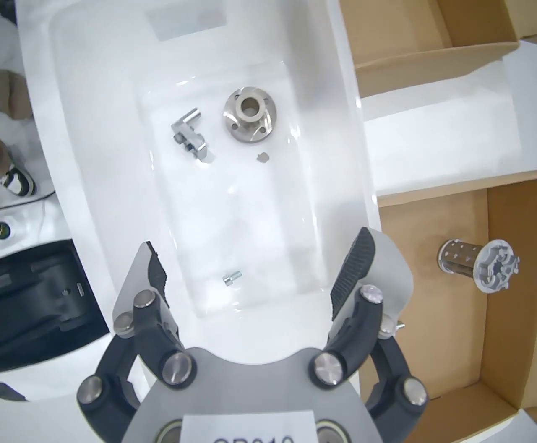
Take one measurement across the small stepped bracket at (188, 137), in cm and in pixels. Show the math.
Real size ≈ 2.9 cm
Edges: (175, 141), (201, 135)
Size in the image = √((201 - 175)² + (141 - 135)²) = 27 px
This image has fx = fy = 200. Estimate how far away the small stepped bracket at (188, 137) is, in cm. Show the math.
Depth = focal length × real size / size in the image = 200 × 2.9 / 27 = 21.5 cm
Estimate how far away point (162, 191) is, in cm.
23.4
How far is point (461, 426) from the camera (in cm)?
22.9
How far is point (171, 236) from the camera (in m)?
0.241
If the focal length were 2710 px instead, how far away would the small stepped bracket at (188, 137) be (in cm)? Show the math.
Depth = focal length × real size / size in the image = 2710 × 2.9 / 27 = 291.1 cm
